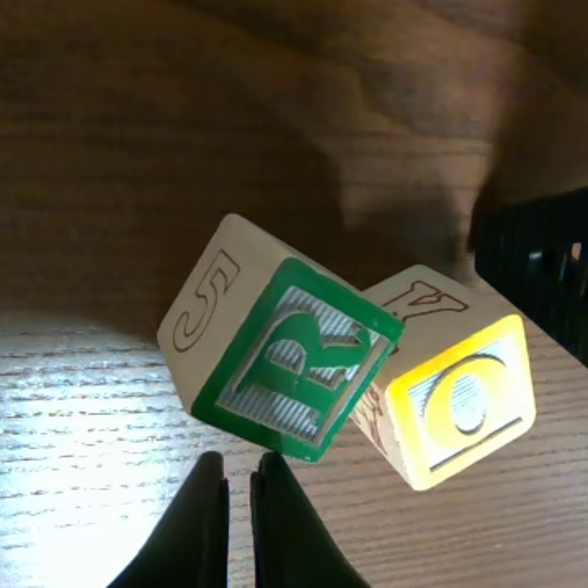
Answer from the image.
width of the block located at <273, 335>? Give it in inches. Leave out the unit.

1.5

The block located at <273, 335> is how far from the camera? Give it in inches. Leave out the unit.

3.2

